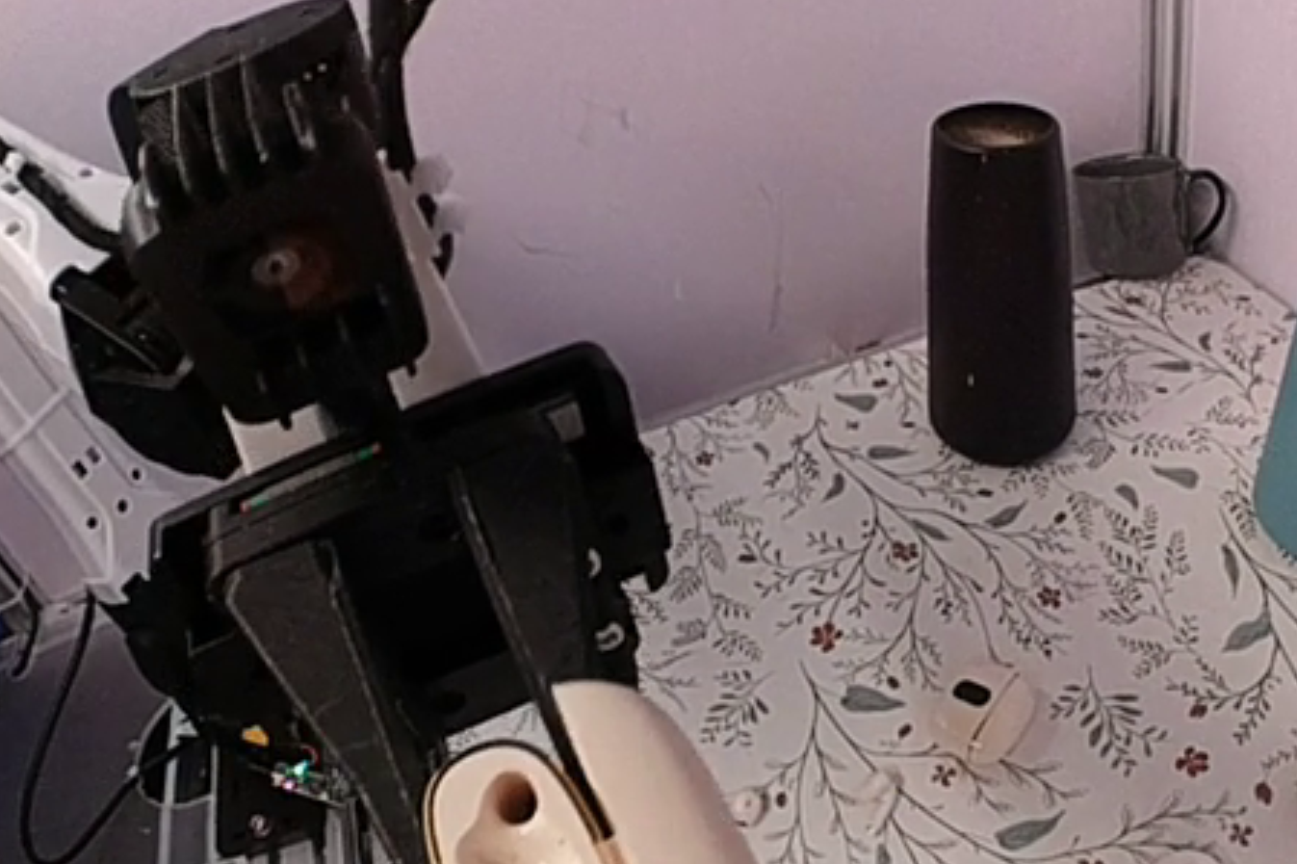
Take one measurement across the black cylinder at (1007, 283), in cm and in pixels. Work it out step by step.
Actual size ≈ 8.2 cm
Endpoints: (928, 283), (1070, 283)
Size in the image = 1070 − 928 = 142 px
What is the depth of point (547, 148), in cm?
60.8
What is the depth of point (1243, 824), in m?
0.41
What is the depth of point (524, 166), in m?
0.61
